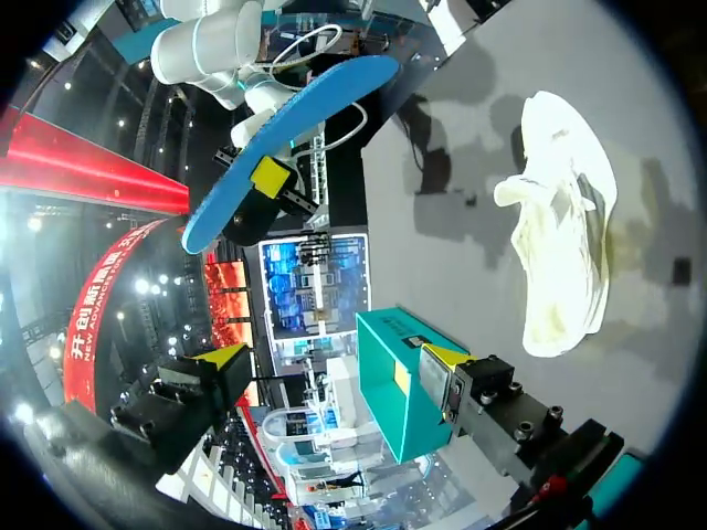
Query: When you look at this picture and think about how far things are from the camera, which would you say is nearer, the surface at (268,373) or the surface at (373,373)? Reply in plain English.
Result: It looks like the surface at (373,373) is nearer.
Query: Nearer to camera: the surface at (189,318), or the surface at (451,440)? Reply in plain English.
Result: The surface at (451,440) sits closer.
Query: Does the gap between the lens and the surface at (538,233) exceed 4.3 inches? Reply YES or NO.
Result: YES
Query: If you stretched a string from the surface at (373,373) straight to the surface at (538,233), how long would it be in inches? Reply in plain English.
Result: Approximately 28.2 inches.
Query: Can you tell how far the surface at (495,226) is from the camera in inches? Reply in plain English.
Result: The surface at (495,226) sits about 12.7 inches away.
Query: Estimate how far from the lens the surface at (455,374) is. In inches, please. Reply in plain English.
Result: Estimated at 2.7 inches.
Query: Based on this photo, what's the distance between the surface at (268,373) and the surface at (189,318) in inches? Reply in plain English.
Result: It comes to 104.3 inches.
